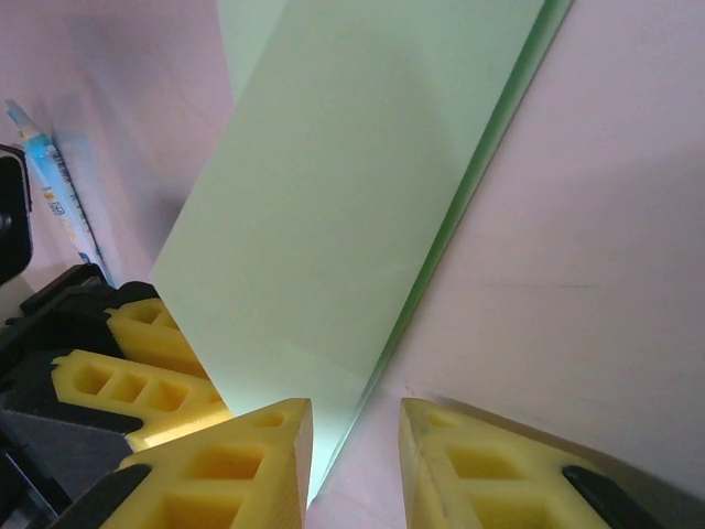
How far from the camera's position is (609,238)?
0.188 ft

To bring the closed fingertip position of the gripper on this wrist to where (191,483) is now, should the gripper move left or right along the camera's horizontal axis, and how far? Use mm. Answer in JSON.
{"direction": "left", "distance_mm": 24}

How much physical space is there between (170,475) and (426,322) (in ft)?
0.18

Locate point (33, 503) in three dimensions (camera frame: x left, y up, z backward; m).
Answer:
(0.105, -0.079, -0.143)

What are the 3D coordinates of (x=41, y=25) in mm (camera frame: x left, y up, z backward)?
(174, 134, -242)

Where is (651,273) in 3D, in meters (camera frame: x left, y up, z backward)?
(-0.039, -0.001, -0.055)

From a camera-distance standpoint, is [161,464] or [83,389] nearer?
[161,464]

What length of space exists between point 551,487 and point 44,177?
0.39 metres

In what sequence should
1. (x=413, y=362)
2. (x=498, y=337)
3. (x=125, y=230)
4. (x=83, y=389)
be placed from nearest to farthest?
1. (x=498, y=337)
2. (x=413, y=362)
3. (x=83, y=389)
4. (x=125, y=230)

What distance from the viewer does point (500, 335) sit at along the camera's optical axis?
0.08 metres

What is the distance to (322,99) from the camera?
0.09 m

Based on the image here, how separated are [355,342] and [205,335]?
0.164 ft

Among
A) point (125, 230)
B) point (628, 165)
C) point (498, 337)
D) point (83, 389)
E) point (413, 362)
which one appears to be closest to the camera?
point (628, 165)

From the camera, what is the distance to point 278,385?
127 millimetres

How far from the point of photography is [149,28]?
0.14m

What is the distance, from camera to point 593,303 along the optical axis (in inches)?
2.44

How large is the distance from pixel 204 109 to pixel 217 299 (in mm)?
57

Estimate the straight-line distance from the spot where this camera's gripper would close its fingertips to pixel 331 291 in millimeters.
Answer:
31

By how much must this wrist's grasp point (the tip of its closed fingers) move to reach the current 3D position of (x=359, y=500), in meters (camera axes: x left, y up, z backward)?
(-0.002, -0.047, -0.053)

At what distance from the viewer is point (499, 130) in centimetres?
6.3

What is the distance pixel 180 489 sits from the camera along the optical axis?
59 mm

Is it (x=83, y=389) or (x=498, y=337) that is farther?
(x=83, y=389)

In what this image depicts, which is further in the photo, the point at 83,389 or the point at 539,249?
the point at 83,389

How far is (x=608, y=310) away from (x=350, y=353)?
6.5 centimetres

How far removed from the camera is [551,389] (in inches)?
2.86

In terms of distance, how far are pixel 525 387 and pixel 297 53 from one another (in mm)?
79

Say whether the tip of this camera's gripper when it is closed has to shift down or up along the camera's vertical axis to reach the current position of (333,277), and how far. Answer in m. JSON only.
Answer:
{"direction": "up", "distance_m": 0.031}
